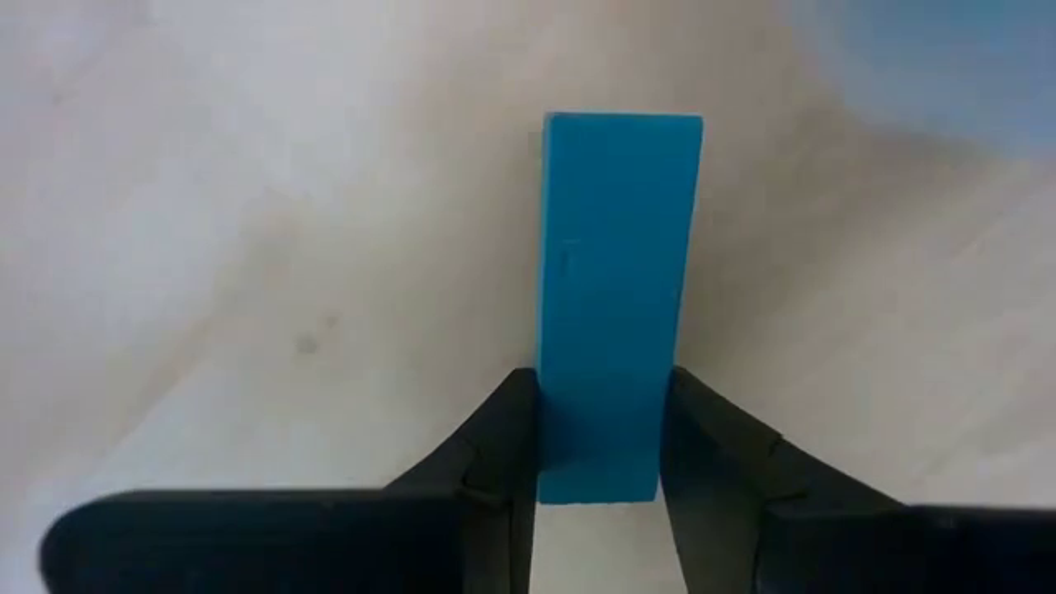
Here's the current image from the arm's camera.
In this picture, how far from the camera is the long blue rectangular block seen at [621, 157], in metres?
Estimated at 0.08 m.
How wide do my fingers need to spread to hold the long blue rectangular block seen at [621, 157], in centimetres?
My estimate is 2 cm.
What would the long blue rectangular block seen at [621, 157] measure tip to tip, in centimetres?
Somewhere around 7 cm.
